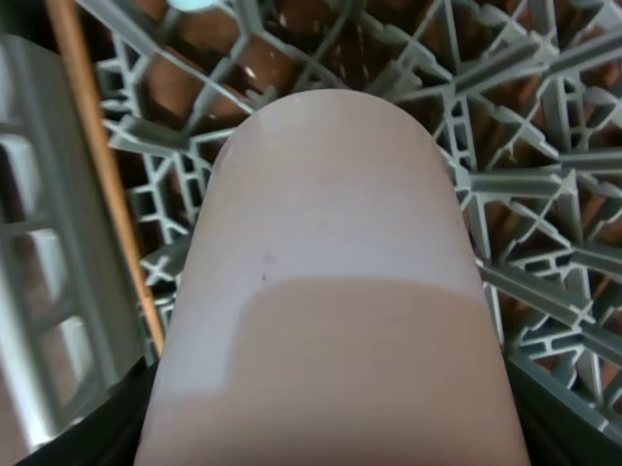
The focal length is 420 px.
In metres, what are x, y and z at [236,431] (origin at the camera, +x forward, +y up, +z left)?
(0.055, -0.026, 0.010)

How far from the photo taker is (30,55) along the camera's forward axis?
0.19 m

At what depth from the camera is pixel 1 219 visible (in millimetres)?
155

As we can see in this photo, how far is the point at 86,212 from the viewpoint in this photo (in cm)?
20.6

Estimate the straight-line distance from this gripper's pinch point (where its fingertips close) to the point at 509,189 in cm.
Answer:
14.2

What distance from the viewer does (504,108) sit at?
226 mm

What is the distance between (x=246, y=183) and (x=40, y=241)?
135mm

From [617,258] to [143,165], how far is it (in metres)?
0.25

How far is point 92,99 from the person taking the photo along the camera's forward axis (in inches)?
8.31

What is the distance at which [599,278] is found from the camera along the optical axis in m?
0.25

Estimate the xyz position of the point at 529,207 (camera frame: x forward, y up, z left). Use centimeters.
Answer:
(23.5, 1.4, -12.4)

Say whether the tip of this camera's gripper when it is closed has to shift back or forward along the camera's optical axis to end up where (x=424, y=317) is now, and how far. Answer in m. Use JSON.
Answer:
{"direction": "back", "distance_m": 0.030}

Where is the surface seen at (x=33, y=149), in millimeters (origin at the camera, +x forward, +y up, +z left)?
(179, 35, 118)

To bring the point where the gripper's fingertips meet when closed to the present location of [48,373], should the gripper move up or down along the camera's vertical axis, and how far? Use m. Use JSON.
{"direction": "down", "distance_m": 0.019}

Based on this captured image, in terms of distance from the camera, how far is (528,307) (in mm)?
248

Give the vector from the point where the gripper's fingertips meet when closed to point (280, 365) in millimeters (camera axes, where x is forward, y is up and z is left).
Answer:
(-36, 16, 6)

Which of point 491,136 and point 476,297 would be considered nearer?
point 476,297

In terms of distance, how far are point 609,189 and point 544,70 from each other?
3.00 inches

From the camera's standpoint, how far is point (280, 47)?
22.0 cm

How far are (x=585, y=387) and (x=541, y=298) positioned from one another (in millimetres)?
120

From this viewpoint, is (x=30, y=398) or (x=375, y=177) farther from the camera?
(x=30, y=398)

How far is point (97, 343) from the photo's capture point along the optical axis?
0.20 meters

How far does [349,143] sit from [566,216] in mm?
208

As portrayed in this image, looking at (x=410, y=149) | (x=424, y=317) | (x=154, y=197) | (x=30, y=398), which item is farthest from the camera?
(x=154, y=197)

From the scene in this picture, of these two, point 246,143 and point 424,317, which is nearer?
point 424,317

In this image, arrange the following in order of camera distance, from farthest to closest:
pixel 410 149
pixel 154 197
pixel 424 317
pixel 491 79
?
pixel 154 197, pixel 491 79, pixel 410 149, pixel 424 317
